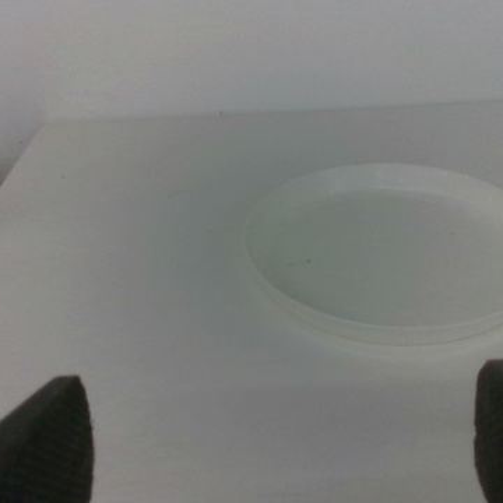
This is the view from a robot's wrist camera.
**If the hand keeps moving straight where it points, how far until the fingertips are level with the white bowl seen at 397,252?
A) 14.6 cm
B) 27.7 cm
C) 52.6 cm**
B

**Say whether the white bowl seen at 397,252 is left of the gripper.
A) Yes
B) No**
B

